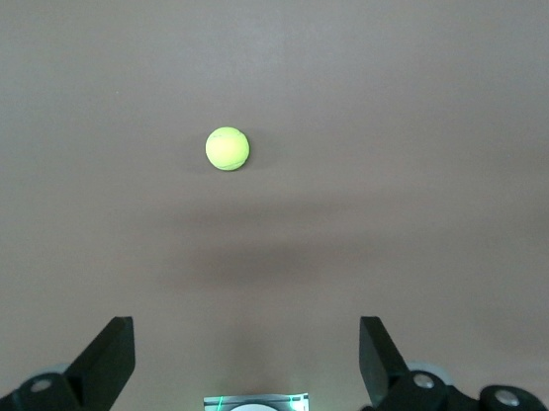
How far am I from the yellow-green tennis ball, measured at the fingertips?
0.429 metres
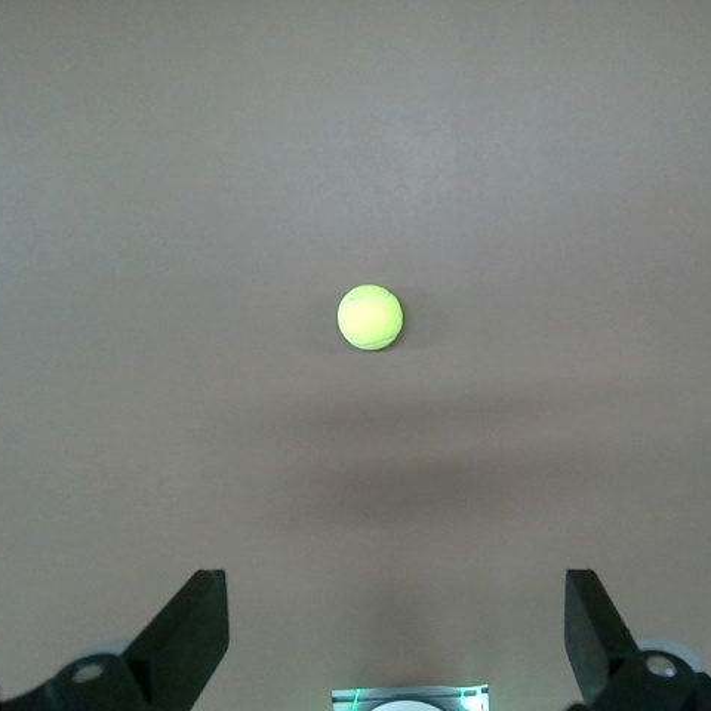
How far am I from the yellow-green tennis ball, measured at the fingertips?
0.429 metres
